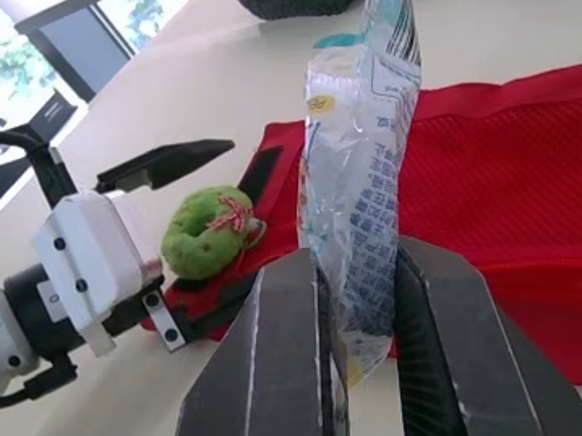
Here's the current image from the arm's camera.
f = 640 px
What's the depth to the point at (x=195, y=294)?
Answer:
37.4 centimeters.
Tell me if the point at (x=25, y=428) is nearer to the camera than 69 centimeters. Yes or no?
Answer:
Yes.
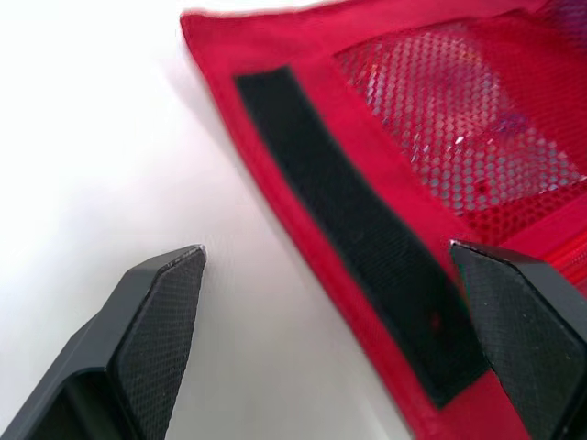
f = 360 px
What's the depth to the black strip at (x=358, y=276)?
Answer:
10.2 centimeters.
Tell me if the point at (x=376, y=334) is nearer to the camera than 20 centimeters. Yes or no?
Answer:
Yes.
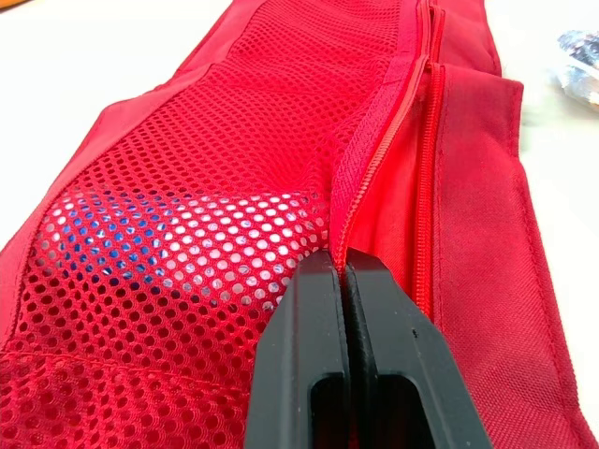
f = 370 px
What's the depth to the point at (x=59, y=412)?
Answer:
8.3 centimeters.
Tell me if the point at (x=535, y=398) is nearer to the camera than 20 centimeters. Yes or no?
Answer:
Yes.
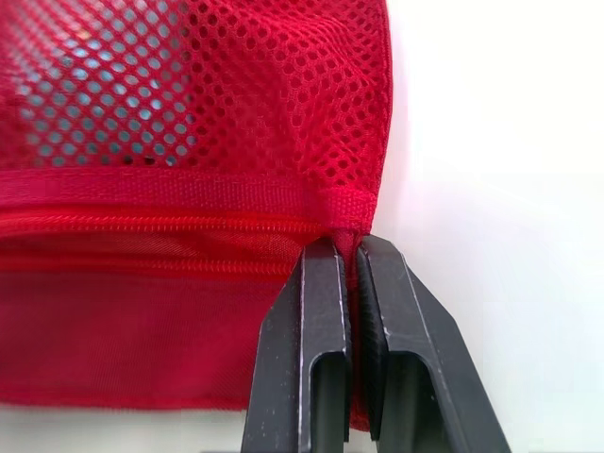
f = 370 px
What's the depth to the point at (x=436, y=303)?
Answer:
6.7 centimeters.
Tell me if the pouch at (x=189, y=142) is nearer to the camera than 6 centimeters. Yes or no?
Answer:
No.
